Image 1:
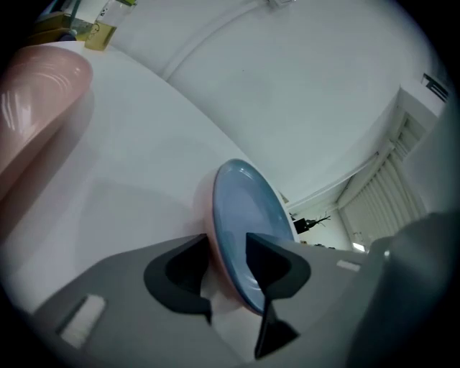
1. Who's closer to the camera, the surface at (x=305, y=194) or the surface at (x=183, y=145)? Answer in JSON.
{"answer": "surface at (x=183, y=145)"}
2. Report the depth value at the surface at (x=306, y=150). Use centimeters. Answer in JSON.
{"answer_cm": 64.5}
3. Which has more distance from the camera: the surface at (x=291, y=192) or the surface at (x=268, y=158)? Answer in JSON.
{"answer": "surface at (x=291, y=192)"}
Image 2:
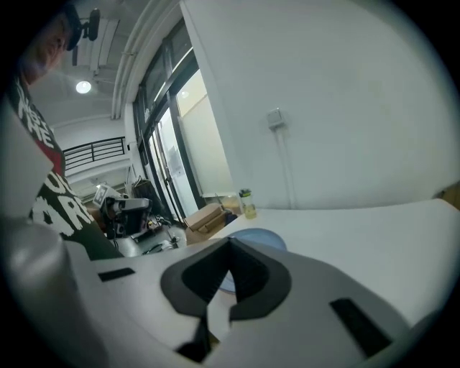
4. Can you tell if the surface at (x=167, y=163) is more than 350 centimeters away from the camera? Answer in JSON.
{"answer": false}
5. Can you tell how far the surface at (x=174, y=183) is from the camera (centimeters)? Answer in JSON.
{"answer_cm": 197.2}
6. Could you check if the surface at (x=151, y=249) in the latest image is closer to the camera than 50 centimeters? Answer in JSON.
{"answer": false}
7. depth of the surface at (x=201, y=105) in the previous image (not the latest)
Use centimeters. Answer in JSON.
{"answer_cm": 36.5}
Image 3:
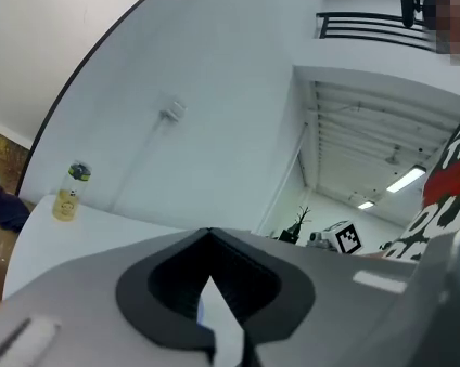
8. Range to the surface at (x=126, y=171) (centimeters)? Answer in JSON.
{"answer_cm": 57.2}
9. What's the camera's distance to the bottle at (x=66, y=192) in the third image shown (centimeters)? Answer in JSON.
{"answer_cm": 31.7}
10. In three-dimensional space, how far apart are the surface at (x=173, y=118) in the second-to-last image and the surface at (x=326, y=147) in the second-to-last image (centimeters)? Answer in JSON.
{"answer_cm": 182.3}
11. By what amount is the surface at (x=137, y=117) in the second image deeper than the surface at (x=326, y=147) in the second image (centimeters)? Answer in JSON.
{"answer_cm": 214.2}
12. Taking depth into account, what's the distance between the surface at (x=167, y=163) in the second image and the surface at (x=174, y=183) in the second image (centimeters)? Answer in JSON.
{"answer_cm": 40.2}
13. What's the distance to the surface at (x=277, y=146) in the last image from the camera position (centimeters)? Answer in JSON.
{"answer_cm": 164.7}
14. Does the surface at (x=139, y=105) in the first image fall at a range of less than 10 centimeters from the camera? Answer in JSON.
{"answer": false}
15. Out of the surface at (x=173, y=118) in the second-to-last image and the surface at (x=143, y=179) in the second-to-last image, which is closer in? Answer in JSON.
{"answer": "surface at (x=173, y=118) in the second-to-last image"}
